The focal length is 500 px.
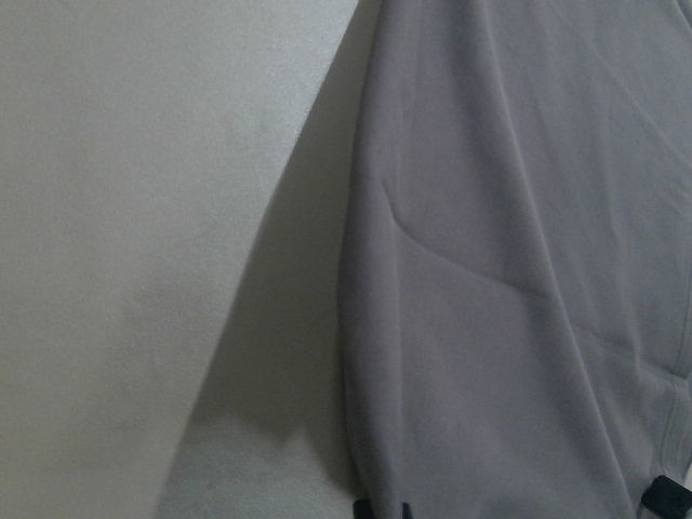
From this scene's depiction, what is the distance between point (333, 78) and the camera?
199 mm

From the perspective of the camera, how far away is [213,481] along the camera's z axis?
16.5 cm

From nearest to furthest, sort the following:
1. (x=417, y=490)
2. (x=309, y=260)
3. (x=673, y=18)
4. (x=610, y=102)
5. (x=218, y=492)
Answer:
1. (x=218, y=492)
2. (x=309, y=260)
3. (x=417, y=490)
4. (x=610, y=102)
5. (x=673, y=18)

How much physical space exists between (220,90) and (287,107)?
26mm

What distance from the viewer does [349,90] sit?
7.97 inches

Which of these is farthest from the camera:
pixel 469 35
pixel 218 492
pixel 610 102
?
pixel 610 102

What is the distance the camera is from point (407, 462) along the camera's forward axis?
206 millimetres

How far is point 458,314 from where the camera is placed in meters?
0.228

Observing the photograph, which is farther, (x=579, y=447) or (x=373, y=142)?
(x=579, y=447)

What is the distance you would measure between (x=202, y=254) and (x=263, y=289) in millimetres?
24

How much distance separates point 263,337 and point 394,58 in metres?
0.129

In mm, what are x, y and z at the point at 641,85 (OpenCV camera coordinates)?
(195, -117, 331)

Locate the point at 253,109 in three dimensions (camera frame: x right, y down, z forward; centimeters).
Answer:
(-3.3, -5.4, 17.9)

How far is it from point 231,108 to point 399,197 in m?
0.077

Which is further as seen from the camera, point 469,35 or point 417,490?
point 469,35

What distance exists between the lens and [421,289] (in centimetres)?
21.7

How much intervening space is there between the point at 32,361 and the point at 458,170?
0.181m

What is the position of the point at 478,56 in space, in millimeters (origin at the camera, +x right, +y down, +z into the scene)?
(63, -98, 240)

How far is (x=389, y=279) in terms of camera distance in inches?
7.99

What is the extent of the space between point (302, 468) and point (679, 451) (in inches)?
11.35

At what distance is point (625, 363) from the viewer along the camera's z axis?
303mm

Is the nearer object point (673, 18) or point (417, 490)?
point (417, 490)

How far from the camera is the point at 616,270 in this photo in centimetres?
30.3
